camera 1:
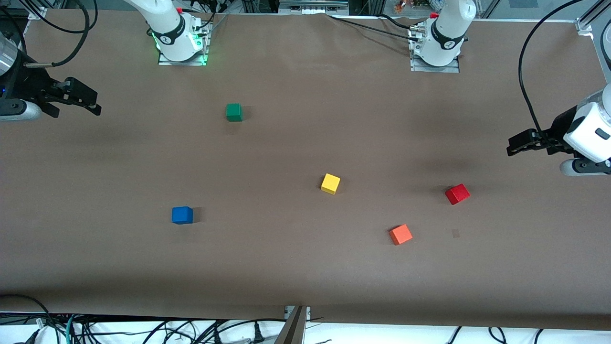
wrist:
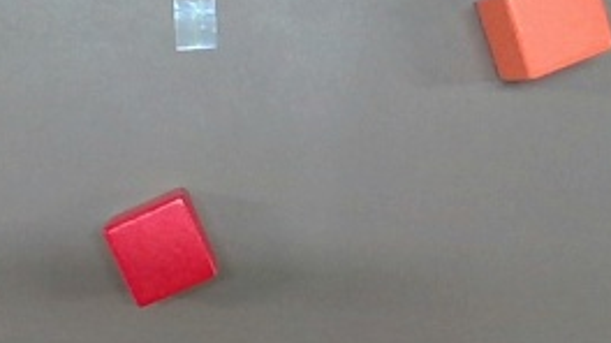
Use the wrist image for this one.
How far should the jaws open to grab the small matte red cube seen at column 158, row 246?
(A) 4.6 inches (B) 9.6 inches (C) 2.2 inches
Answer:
(C)
